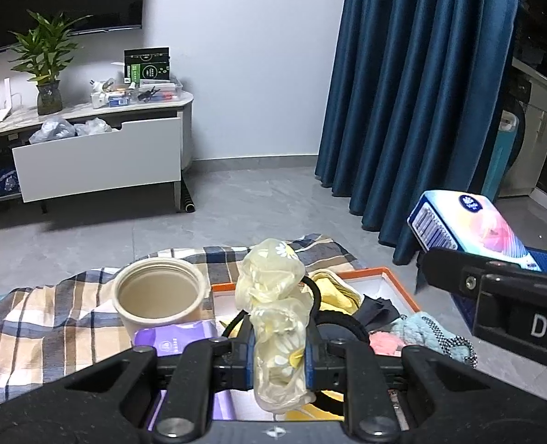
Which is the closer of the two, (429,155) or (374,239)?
(429,155)

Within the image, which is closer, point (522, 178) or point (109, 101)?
point (109, 101)

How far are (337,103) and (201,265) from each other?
128.4 cm

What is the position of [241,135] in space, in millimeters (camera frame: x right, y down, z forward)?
(-163, -449, 1736)

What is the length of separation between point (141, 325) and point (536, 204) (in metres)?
2.822

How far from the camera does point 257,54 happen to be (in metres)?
1.520

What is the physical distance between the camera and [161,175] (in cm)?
117.3

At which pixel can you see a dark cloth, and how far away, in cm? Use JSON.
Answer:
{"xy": [379, 310], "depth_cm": 32.9}

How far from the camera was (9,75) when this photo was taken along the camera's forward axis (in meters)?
1.087

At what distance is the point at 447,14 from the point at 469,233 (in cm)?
108.5

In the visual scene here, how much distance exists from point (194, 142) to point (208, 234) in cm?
61.6

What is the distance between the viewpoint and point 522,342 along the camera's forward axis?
0.070 metres

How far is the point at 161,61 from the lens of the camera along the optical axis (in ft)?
4.219

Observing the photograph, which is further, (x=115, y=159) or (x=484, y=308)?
(x=115, y=159)

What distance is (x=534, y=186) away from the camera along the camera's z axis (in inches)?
85.44

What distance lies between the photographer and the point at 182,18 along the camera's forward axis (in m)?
1.308

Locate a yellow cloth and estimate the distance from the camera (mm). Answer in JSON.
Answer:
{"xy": [335, 289], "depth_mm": 380}

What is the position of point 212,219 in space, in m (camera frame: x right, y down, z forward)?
(-0.244, -0.010, 1.365)

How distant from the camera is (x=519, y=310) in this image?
7.4 cm
